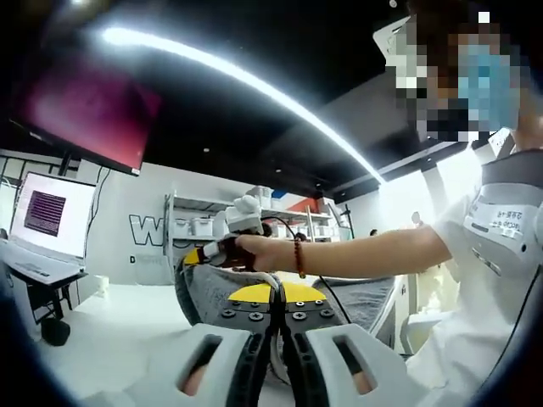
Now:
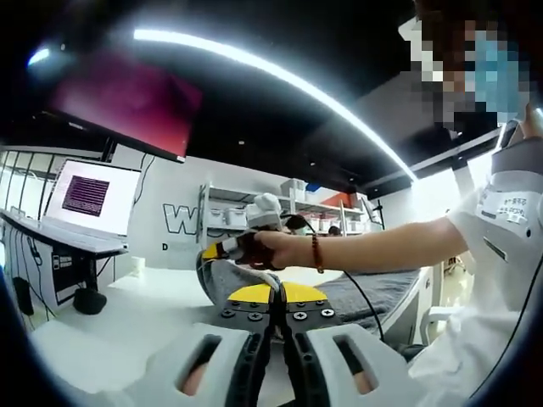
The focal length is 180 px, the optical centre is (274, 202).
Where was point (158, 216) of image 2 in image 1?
[124, 227]
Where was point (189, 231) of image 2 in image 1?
[156, 242]
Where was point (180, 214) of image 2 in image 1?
[146, 224]
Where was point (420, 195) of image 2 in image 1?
[388, 198]
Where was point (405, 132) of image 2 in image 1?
[373, 136]
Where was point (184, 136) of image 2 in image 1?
[140, 147]
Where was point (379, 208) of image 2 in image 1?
[347, 212]
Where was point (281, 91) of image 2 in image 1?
[247, 96]
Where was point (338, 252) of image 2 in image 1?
moved
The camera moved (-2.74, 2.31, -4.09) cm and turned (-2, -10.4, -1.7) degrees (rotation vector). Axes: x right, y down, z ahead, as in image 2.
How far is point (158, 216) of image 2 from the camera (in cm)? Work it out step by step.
Match in image 1: (124, 227)
Lens distortion: too large to triangulate
Estimated depth ≈ 238.0 cm
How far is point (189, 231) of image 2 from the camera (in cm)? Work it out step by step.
Match in image 1: (156, 242)
Lens distortion: too large to triangulate
Estimated depth ≈ 265.7 cm
